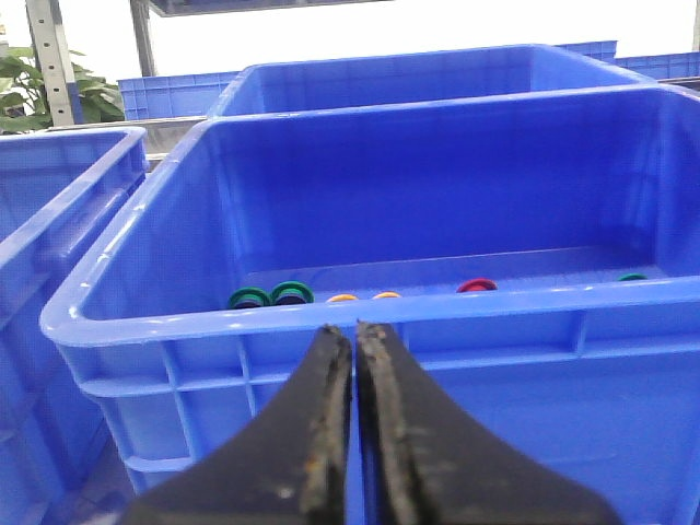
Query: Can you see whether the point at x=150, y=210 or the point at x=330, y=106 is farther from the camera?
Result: the point at x=330, y=106
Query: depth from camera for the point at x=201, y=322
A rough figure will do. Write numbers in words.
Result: twenty-one centimetres
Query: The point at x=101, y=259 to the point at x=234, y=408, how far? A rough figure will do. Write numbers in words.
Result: ten centimetres
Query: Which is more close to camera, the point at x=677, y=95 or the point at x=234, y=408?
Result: the point at x=234, y=408
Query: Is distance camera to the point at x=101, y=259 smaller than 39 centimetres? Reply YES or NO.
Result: YES
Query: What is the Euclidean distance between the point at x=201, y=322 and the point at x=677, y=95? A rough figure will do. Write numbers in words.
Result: forty-five centimetres
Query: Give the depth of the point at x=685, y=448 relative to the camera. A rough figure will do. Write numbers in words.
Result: twenty-five centimetres
